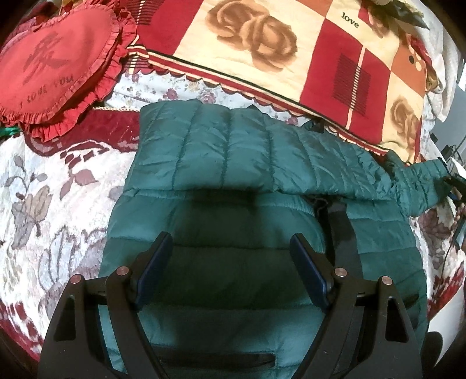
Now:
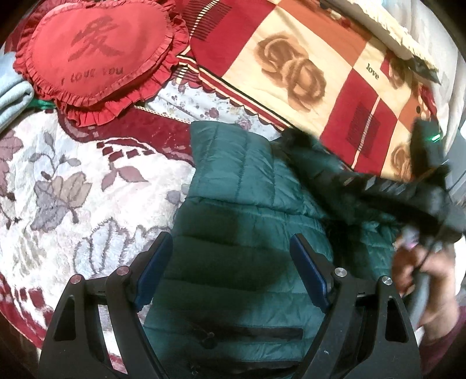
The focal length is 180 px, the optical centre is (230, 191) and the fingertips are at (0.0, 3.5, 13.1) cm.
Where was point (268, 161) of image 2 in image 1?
[221, 133]
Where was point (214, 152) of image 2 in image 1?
[152, 134]
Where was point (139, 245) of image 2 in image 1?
[83, 251]
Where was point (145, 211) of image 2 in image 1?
[90, 214]
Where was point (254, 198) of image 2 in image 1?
[195, 181]
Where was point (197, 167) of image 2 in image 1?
[136, 155]
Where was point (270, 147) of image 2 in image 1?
[227, 116]
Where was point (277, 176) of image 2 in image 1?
[233, 149]
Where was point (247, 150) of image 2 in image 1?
[194, 124]
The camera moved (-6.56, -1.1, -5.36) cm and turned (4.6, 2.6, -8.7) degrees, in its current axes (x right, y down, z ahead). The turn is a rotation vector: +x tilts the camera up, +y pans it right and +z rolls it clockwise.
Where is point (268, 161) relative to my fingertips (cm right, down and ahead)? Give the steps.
Match in image 1: (221, 133)
Lens distortion: small
With the camera's turn undone = (221, 133) rotated by (-4.6, -2.6, 8.7) degrees = (221, 147)
Parallax in x = 221 − 268 = -47 px
Pixels from centre = 221 − 230 = -9 px
Depth = (focal length × move right − pixels from centre × move ahead) / parallax = (180 × (-6.56) − (-9) × (-5.36)) / (-47) = (-1180.8 − 48.24) / (-47) = -1229.04 / (-47) = 26.1 cm
Right of the camera ≈ 5.7 cm
Down from the camera ≈ -4.3 cm
Offset = (right, down, depth) − fingertips = (5.7, -4.3, 26.1) − (0.0, 3.5, 13.1) = (5.7, -7.8, 13.0) cm
Is that point where the fingertips would close? no
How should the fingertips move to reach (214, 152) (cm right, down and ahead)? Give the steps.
Match in image 1: (152, 134)
Lens distortion: too large to triangulate
Estimated depth ≈ 23.9 cm
Right of the camera = (x − centre x) × depth / focal length = (214 − 230) × 23.9 / 180 = -2.1 cm
Down from the camera = (y − centre y) × depth / focal length = (152 − 191) × 23.9 / 180 = -5.2 cm
Offset = (right, down, depth) − fingertips = (-2.1, -5.2, 23.9) − (0.0, 3.5, 13.1) = (-2.1, -8.7, 10.8) cm
Is that point where the fingertips would close? no
